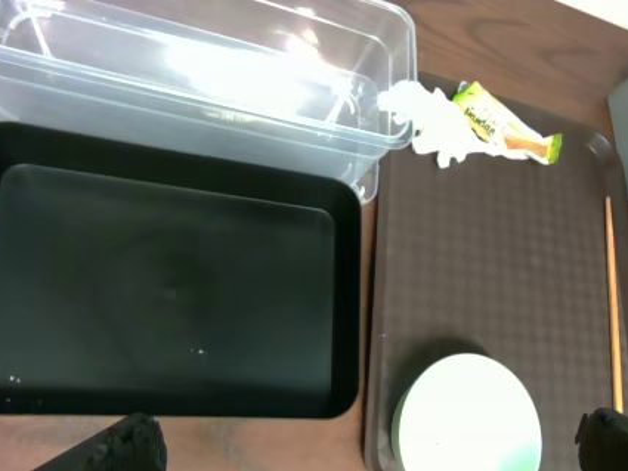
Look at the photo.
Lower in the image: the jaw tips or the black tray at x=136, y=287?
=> The jaw tips.
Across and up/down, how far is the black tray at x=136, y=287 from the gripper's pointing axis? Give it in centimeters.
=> Left: 16.9cm and down: 9.5cm.
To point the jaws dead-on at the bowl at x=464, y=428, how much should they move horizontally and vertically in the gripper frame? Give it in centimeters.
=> Right: 7.8cm and down: 21.5cm.
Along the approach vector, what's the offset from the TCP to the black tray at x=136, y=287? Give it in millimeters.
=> 235mm.
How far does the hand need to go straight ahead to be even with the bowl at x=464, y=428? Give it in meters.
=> 0.219m.
